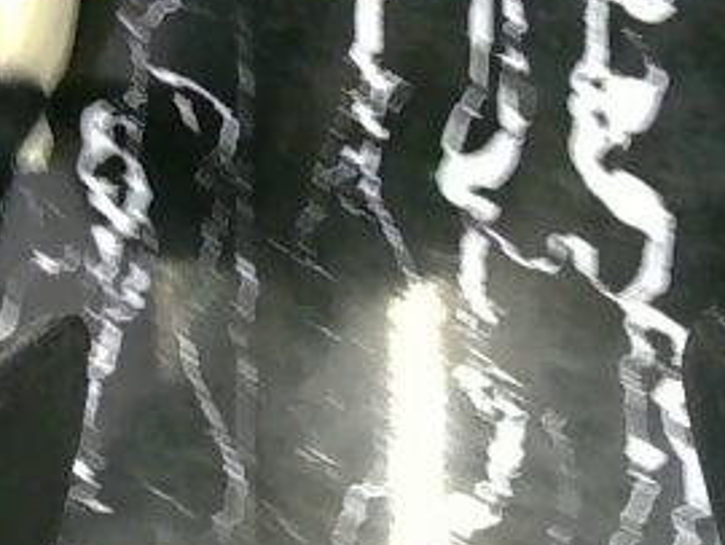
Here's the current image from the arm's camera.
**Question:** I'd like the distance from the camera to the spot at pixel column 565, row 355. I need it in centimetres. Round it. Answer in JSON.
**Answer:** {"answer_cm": 30}

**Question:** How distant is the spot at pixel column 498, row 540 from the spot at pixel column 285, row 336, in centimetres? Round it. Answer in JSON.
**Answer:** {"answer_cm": 9}

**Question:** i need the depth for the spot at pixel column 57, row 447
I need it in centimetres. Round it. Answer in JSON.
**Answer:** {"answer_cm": 14}

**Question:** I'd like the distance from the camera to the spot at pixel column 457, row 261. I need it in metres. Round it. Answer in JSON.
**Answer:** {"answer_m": 0.31}

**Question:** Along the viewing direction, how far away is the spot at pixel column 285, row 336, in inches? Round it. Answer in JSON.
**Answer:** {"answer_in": 13}

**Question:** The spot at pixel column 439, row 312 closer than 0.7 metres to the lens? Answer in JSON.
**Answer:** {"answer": true}

